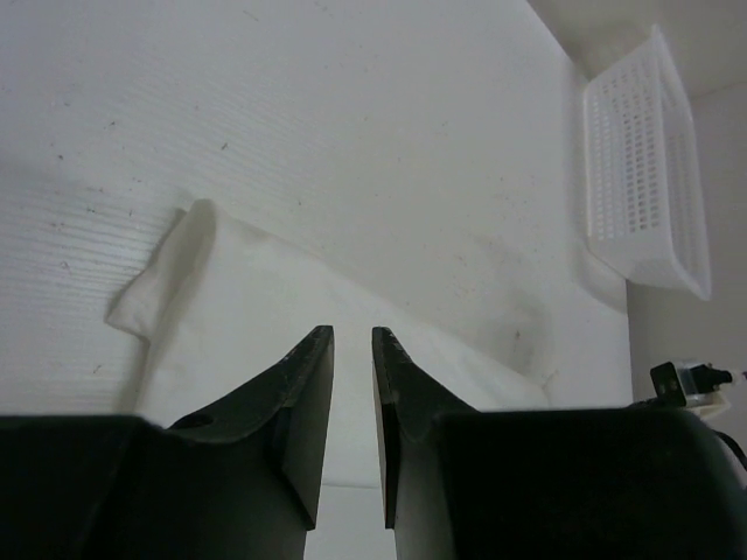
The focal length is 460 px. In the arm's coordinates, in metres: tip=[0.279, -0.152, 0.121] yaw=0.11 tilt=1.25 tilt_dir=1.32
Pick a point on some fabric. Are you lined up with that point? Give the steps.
Fabric: at (227, 298)
Where the gripper would land if it went straight down: (198, 353)
Offset right in the image: about 0.012 m
Offset up in the image: about 0.029 m
Image right, in the arm's axes = (cos(yaw), sin(yaw)) = (cos(0.11), sin(0.11)) = (0.994, 0.110)
Image up, in the arm's axes = (-sin(yaw), cos(yaw)) = (-0.110, 0.994)
Move = offset right * image right + offset up * image up = 0.012 * (0.994, 0.110) + 0.029 * (-0.110, 0.994) = (0.009, 0.030) m
Goal = tip + move = (0.279, -0.152) + (0.009, 0.030) = (0.288, -0.122) m
Length of the move = sqrt(0.009^2 + 0.030^2) = 0.031 m
Lined up (within 0.02 m)? 0.031 >= 0.02, so no
